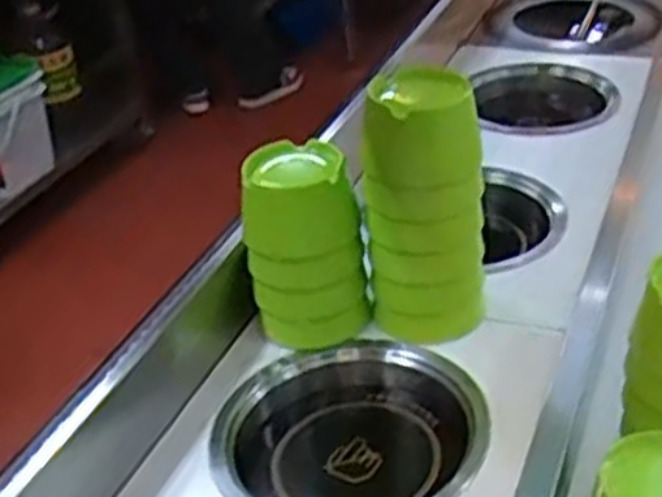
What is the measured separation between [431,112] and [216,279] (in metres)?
0.256

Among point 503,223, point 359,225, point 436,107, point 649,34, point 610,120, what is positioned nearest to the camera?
point 436,107

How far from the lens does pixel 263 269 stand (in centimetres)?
91.7

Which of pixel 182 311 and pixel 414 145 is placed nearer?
pixel 414 145

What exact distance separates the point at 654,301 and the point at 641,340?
41 mm

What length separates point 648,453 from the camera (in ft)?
2.310

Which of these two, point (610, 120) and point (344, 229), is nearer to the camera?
point (344, 229)

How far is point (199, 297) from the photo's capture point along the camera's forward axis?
3.018 feet

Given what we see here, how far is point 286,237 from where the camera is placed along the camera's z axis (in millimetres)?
899

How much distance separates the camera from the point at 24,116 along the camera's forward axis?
2.510 metres

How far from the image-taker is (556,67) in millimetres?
1418

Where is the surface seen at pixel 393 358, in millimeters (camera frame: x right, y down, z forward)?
(57, 100, 900)

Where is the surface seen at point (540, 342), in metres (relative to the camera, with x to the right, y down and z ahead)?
(0.197, 0.089, 0.917)

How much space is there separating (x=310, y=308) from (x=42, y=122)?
1.805m

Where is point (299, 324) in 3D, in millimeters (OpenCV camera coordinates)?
(-29, 72, 940)

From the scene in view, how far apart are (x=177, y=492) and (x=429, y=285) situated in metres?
0.306

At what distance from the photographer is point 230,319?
0.933 m

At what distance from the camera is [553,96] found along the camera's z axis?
56.68 inches

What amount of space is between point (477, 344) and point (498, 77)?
2.096 feet

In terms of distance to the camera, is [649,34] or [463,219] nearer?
[463,219]

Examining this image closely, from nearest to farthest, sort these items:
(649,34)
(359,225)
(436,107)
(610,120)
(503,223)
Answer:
(436,107) → (359,225) → (503,223) → (610,120) → (649,34)

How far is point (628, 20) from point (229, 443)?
3.953ft

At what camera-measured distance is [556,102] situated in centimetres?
144.6
